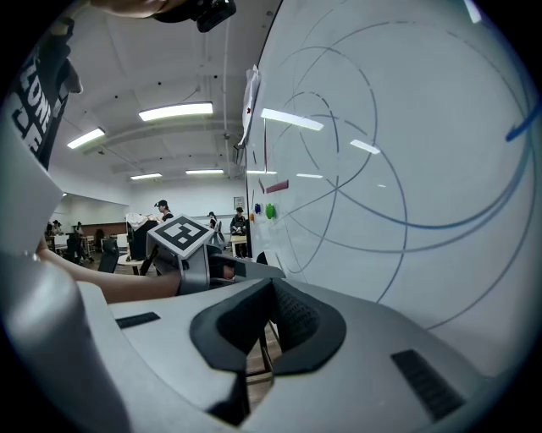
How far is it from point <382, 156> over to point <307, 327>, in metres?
Close to 0.105 m.
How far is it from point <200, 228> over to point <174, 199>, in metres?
Close to 5.363 m.
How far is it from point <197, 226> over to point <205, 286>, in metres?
Close to 0.087 m.
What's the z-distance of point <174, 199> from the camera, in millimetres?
That's 4101 mm.
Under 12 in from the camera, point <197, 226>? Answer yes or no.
yes
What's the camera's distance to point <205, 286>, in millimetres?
Estimated at 109 mm.
